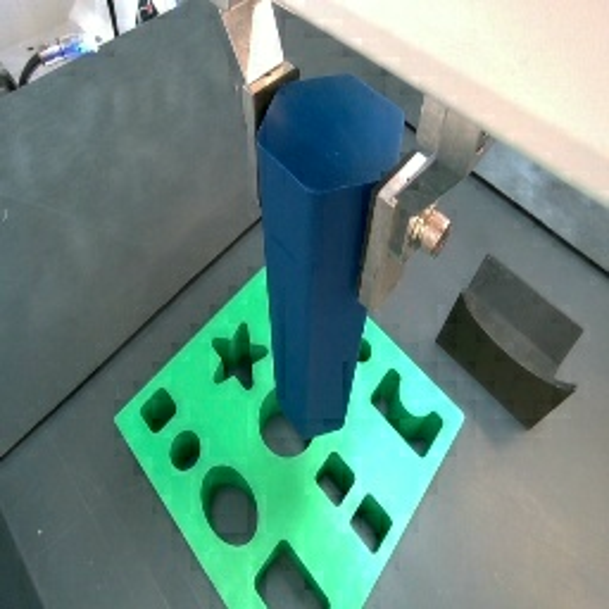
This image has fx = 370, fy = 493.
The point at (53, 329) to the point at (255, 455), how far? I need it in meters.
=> Looks like 0.230 m.
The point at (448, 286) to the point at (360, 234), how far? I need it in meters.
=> Looks like 0.377 m.
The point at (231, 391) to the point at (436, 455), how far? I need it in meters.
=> Looks like 0.188 m.
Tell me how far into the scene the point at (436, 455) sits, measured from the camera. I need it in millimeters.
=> Approximately 328 mm.
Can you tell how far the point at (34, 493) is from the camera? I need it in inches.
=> Roughly 13.5 in.
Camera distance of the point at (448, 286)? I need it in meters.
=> I'd say 0.472 m.
